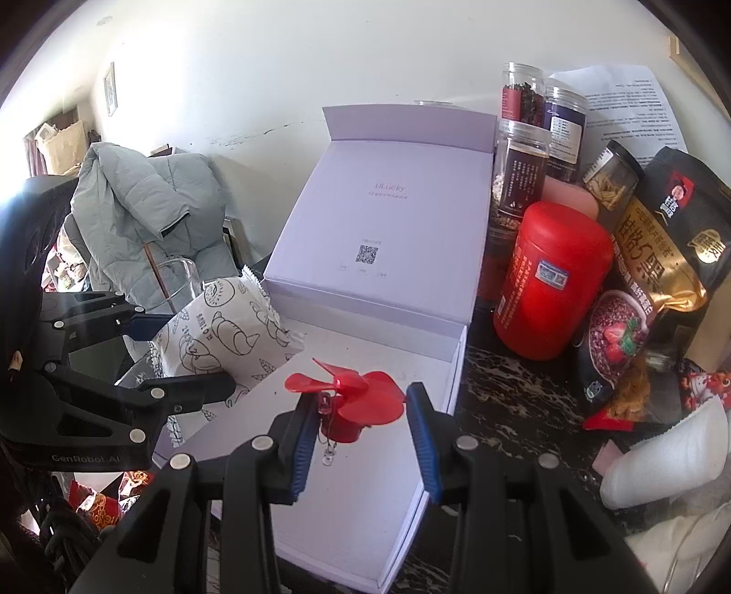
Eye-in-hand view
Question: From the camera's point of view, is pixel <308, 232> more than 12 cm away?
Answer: Yes

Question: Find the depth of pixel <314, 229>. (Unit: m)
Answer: ~0.299 m

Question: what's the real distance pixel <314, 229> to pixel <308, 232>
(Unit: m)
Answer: ~0.008 m

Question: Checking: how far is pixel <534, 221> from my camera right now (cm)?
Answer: ~20.7 cm

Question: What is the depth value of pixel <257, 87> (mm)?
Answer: ~464 mm

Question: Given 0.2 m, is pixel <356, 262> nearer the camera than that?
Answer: No

